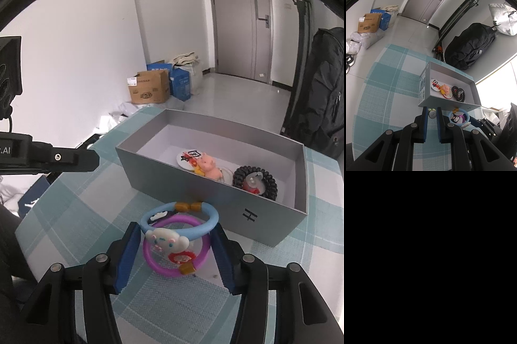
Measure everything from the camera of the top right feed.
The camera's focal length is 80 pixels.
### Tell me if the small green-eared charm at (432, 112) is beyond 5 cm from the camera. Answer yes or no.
yes

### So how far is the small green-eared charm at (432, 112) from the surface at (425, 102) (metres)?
0.045

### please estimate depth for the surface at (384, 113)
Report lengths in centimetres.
13.5

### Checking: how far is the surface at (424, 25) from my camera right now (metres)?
1.743

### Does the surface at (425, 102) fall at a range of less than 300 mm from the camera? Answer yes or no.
yes

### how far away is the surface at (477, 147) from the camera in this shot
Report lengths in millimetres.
41

